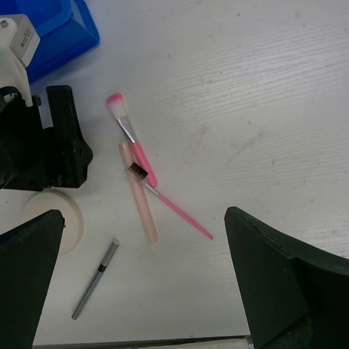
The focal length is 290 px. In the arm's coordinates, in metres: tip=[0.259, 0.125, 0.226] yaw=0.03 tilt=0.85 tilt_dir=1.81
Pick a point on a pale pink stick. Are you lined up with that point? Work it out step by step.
Pale pink stick: at (140, 200)
Going straight down, the gripper lands at: (189, 184)
Error right in the image ≈ -0.059 m
Error up in the image ≈ -0.020 m
Image right, in the arm's axes = (cos(yaw), sin(yaw)) = (cos(0.03), sin(0.03)) = (1.000, 0.030)
Image up, in the arm's axes = (-sin(yaw), cos(yaw)) = (-0.030, 1.000)
Move = error right · image right + error up · image up = -0.059 · (1.000, 0.030) + (-0.020) · (-0.030, 1.000) = (-0.058, -0.022) m
Target = tip + move = (0.259, 0.125) + (-0.058, -0.022) = (0.201, 0.103) m
Distance to move = √((-0.058)² + (-0.022)²) = 0.062 m
Lined up (within 0.02 m)? 0.062 ≥ 0.02, so no
